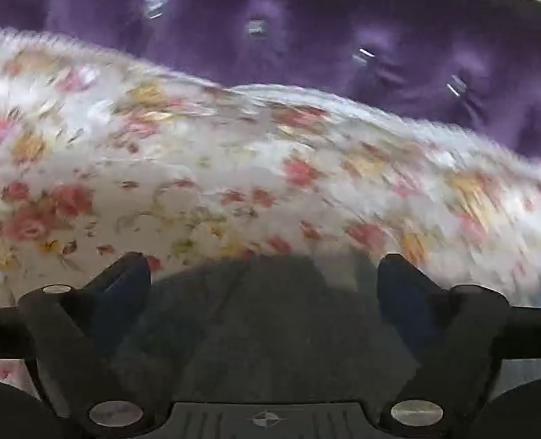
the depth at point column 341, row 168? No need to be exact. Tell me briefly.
Point column 341, row 168 appears at a camera distance of 0.36m.
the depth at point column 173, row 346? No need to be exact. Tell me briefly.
Point column 173, row 346 appears at a camera distance of 0.22m.
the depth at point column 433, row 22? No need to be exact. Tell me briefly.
Point column 433, row 22 appears at a camera distance of 0.41m.
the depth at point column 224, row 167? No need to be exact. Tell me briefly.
Point column 224, row 167 appears at a camera distance of 0.32m.
